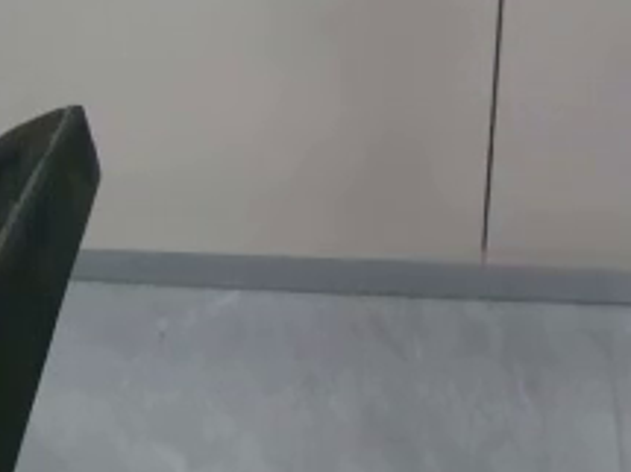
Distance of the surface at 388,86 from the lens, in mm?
720 mm
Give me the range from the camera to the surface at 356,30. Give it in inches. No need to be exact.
27 in
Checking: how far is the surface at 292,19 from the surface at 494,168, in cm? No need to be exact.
21 cm
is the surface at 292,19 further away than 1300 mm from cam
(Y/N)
N
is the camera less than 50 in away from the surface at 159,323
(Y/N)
Y
